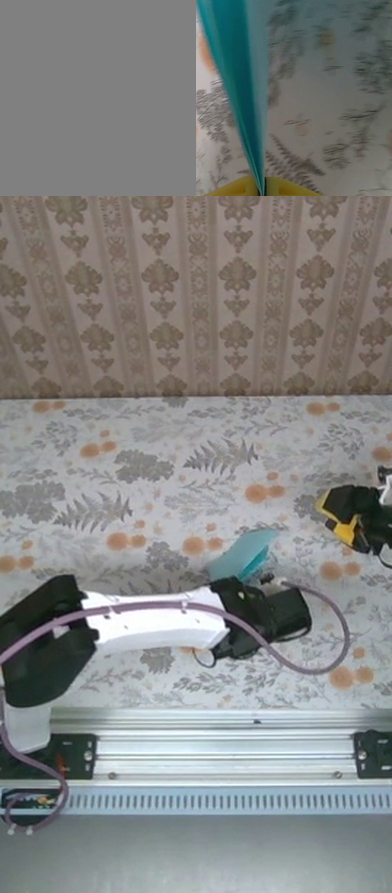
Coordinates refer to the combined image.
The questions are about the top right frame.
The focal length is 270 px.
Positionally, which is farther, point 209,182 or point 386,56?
point 209,182

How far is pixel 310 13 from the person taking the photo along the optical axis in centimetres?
15.8

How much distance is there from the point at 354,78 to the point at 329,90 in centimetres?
1.8

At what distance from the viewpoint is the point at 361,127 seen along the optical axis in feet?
0.518

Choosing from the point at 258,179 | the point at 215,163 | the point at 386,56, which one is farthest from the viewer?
the point at 215,163

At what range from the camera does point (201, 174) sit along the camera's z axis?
0.301 m

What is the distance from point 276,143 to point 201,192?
16.5cm

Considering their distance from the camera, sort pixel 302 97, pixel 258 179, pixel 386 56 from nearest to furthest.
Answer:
pixel 258 179
pixel 386 56
pixel 302 97

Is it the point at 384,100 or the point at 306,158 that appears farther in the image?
the point at 306,158

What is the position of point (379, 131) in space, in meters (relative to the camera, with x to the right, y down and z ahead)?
(0.045, 0.018, 0.152)

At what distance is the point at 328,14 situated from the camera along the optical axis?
5.98 inches

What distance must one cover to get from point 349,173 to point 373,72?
2.53 inches

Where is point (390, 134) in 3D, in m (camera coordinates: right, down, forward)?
(0.049, 0.019, 0.149)

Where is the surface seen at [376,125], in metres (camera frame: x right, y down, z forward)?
(0.043, 0.014, 0.152)

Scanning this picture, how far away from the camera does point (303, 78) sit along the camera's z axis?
174mm

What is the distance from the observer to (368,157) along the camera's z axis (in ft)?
0.527

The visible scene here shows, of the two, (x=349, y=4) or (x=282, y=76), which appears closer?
(x=349, y=4)

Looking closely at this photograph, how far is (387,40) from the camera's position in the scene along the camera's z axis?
5.37 inches

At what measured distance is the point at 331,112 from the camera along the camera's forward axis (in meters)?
0.168

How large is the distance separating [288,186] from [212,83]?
0.178 meters

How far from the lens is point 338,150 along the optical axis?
0.172 m

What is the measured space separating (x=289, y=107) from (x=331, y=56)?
1.93 inches

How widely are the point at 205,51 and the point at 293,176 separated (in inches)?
5.13
